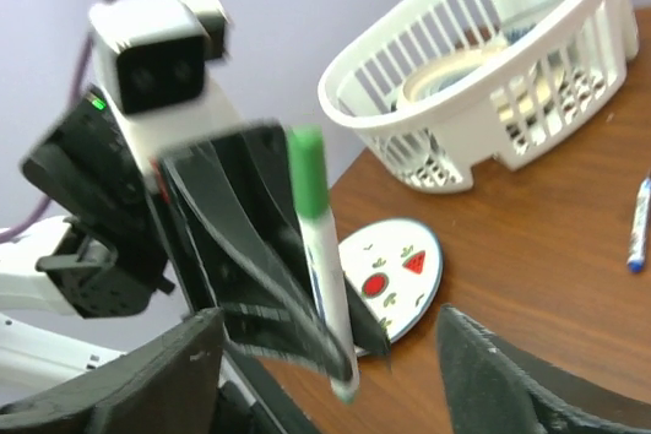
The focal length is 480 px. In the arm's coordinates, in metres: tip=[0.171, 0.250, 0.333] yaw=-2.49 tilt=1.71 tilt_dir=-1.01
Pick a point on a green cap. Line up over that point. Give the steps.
Green cap: at (304, 141)
Spot straight below the gripper: below the picture
Offset right in the picture: about 0.017 m
Offset up in the picture: about 0.040 m
Picture right, in the arm's axes = (cos(yaw), sin(yaw)) = (cos(-2.49), sin(-2.49)) = (-0.795, -0.606)
Picture up, in the arm's axes = (-sin(yaw), cos(yaw)) = (0.606, -0.795)
Move = offset right * picture right + offset up * picture up = 0.017 * (-0.795, -0.606) + 0.040 * (0.606, -0.795) = (0.011, -0.042) m
New position = tip + move = (0.171, 0.250) + (0.011, -0.042) = (0.182, 0.208) m
Length of the move = sqrt(0.011^2 + (-0.042)^2) = 0.043 m
Lined up before moving (within 0.02 m)? 0.043 >= 0.02, so no
